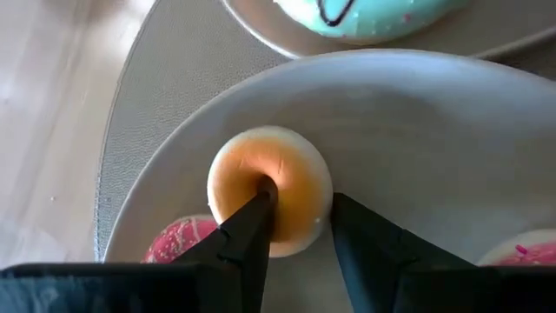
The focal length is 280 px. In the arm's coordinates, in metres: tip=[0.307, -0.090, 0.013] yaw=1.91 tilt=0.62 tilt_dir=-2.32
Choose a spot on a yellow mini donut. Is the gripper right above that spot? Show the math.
Yellow mini donut: at (295, 165)
Going straight down, the gripper lands at: (306, 208)
Error right in the image ~ 0.001 m
Error up in the image ~ 0.013 m
Image right, in the arm's axes = (cos(yaw), sin(yaw)) = (cos(1.91), sin(1.91)) = (-0.333, 0.943)
Image up, in the arm's axes = (-sin(yaw), cos(yaw)) = (-0.943, -0.333)
Move = error right * image right + error up * image up = 0.001 * (-0.333, 0.943) + 0.013 * (-0.943, -0.333) = (-0.013, -0.003) m
Goal = tip + move = (0.307, -0.090) + (-0.013, -0.003) = (0.294, -0.093) m
Length of the move = sqrt((-0.013)**2 + (-0.003)**2) = 0.013 m
Lined up (within 0.02 m)? 0.013 < 0.02, so yes
